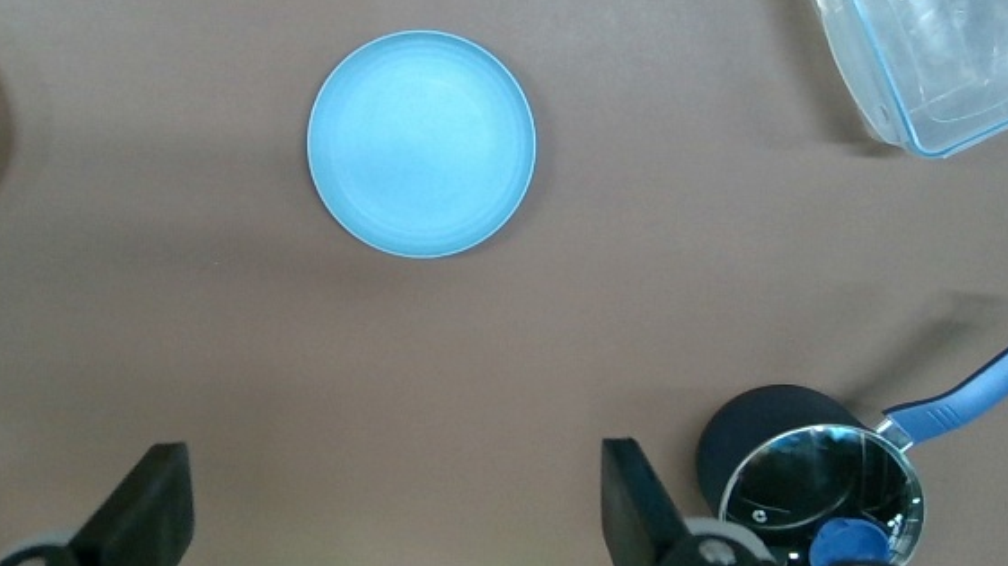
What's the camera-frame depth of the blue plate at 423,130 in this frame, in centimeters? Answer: 62.1 cm.
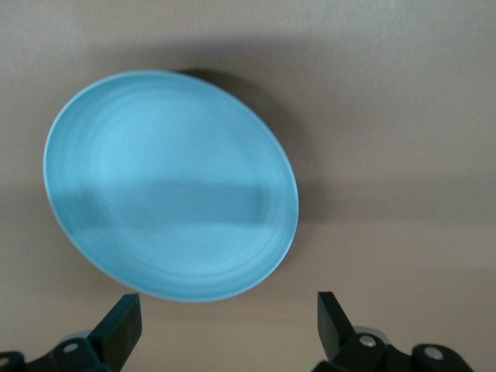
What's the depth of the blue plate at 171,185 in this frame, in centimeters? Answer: 24.6 cm.
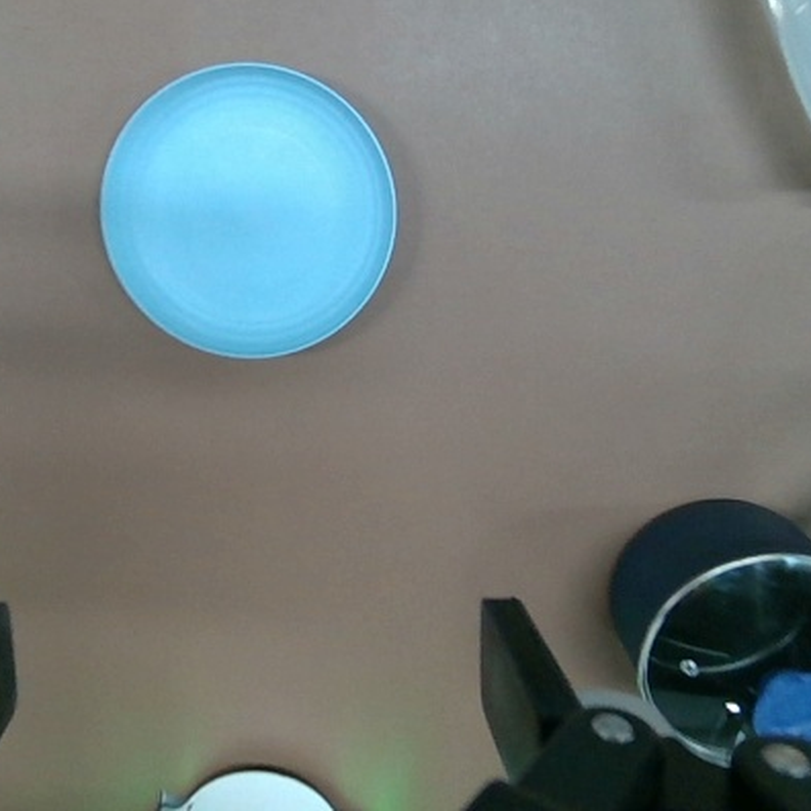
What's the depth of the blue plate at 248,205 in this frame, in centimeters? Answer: 55.0 cm.
